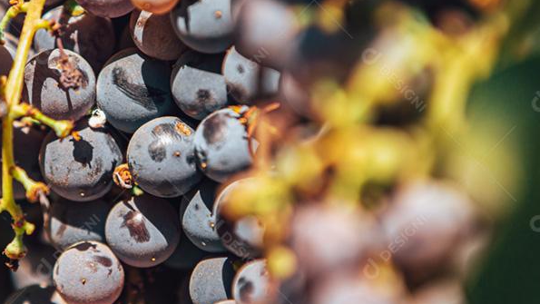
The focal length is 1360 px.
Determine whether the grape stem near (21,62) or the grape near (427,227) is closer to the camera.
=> The grape.
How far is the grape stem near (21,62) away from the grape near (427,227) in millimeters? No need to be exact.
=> 86 millimetres.
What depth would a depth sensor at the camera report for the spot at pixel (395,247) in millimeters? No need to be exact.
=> 177 millimetres.
